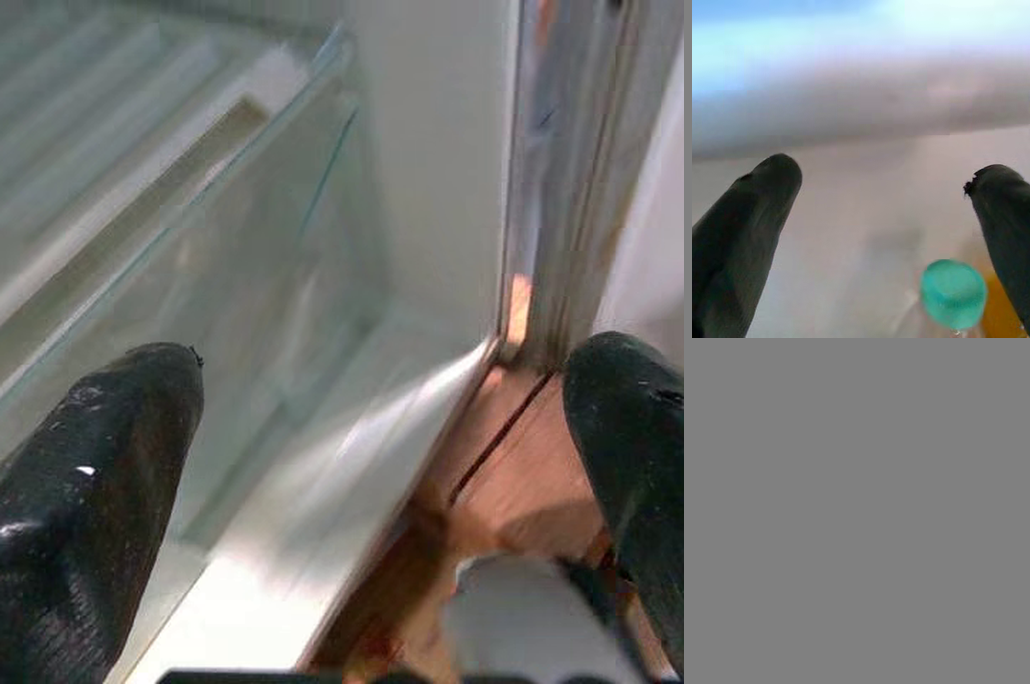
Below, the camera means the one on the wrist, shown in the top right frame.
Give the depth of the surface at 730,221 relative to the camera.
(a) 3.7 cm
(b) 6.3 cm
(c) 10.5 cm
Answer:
b
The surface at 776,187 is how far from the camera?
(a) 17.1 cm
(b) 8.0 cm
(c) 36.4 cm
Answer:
b
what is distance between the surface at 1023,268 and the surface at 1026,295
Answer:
0.7 cm
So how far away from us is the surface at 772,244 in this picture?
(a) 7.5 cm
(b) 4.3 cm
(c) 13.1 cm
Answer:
a
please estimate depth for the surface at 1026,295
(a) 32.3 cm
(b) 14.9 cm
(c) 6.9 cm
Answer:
c
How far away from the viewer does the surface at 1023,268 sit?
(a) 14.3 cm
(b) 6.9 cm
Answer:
b
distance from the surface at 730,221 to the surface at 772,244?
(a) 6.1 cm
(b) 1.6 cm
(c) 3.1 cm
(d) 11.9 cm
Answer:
b
